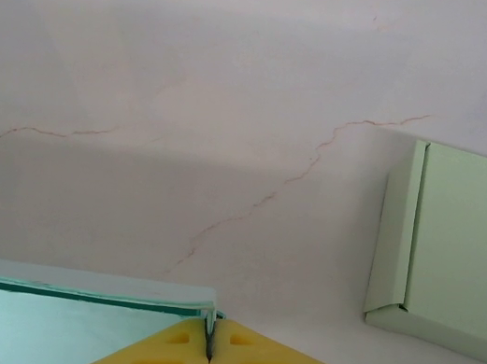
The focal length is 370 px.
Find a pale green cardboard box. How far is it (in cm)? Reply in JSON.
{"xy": [436, 289], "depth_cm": 18.0}
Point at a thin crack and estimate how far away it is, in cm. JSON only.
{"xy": [198, 240], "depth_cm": 23.3}
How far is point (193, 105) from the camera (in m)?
0.271
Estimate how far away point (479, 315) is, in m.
0.175
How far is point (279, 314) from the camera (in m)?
0.216
